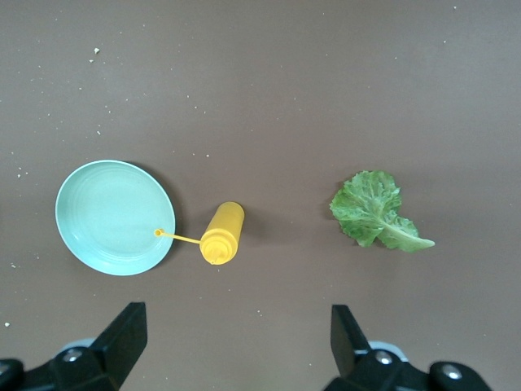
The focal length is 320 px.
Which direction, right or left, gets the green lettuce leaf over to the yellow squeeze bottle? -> left
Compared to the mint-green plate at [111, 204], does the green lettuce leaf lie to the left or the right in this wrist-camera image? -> right
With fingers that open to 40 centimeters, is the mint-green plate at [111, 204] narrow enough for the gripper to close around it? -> yes
